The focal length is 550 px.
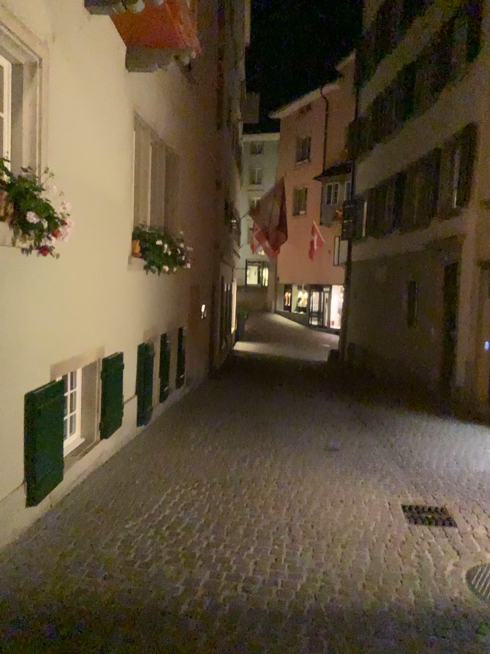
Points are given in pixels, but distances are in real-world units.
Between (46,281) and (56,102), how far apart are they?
1315 millimetres

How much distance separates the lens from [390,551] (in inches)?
151

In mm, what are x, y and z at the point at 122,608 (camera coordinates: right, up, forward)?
(-651, -1542, 2928)

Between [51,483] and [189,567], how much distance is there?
4.70ft

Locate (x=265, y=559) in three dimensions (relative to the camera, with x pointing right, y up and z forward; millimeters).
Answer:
(141, -1573, 3592)

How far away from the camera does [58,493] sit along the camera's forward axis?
4.45 metres

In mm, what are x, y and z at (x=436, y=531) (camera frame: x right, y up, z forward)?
(1504, -1652, 4273)

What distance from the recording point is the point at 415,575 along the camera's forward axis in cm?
354

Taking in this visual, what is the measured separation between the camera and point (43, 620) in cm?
276

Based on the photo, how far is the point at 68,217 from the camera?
4.49m

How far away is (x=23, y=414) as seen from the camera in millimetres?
3721

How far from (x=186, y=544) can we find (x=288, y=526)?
0.85 metres

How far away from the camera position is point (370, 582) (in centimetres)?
338

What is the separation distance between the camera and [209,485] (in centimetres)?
497

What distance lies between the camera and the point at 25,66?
3.81m

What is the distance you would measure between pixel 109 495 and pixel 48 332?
1.48 metres
